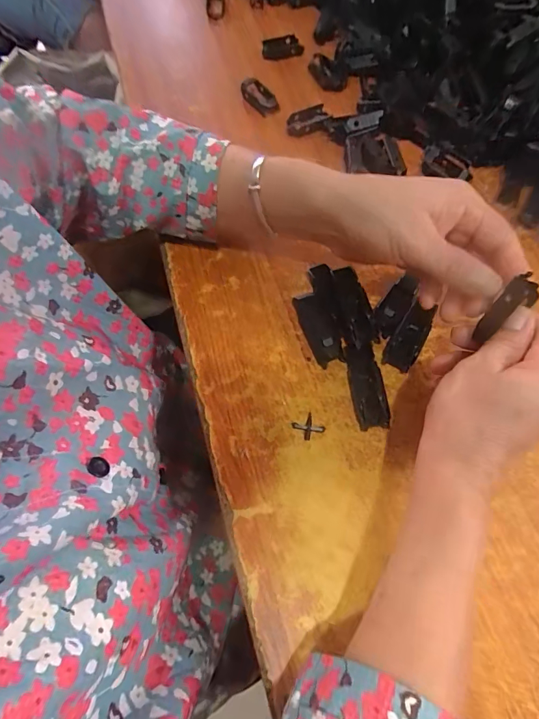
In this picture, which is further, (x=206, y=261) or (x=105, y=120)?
(x=206, y=261)

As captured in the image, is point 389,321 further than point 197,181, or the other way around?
point 389,321

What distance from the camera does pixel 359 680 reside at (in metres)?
0.191

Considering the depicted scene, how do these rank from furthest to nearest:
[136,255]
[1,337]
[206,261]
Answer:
[136,255], [206,261], [1,337]

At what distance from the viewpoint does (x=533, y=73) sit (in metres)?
0.389

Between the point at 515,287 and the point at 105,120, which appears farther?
the point at 105,120

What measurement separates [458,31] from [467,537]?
0.508m

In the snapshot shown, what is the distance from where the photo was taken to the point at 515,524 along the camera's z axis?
27.1 cm

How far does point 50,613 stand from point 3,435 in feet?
0.275

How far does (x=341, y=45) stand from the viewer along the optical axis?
466 millimetres

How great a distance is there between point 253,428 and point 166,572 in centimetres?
10.6

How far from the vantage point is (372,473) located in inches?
11.37

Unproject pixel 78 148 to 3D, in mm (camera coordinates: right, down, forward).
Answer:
(-134, -149, 293)

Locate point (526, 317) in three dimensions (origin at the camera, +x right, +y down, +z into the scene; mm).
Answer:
(159, -26, 245)

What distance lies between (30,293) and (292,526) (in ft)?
0.732

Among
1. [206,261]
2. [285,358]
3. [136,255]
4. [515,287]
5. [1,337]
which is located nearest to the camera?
[1,337]

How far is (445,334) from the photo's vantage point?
329 mm

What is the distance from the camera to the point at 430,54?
0.423 meters

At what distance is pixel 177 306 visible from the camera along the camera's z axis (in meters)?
0.346

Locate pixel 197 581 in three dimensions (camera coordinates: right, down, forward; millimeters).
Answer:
(-53, 167, 312)

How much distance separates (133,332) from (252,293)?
10.3cm

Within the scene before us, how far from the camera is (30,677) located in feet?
0.522

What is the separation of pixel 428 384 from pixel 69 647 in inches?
10.52
